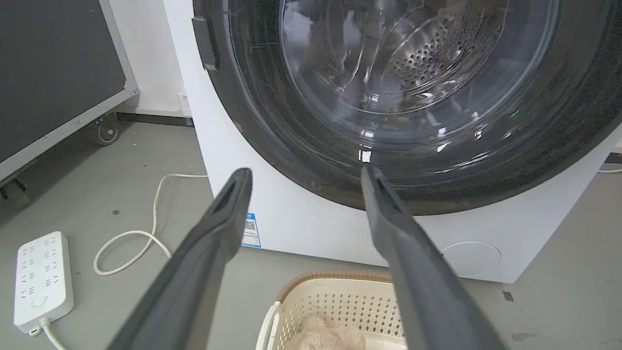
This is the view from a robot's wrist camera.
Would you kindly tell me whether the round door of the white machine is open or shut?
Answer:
It is shut
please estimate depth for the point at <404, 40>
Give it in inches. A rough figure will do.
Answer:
14
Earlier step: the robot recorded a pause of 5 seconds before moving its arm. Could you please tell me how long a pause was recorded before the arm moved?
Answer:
The recorded pause was 5 seconds.
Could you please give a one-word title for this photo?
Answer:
Laundry
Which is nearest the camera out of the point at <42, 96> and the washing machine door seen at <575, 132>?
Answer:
washing machine door seen at <575, 132>
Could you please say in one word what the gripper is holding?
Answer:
Nothing
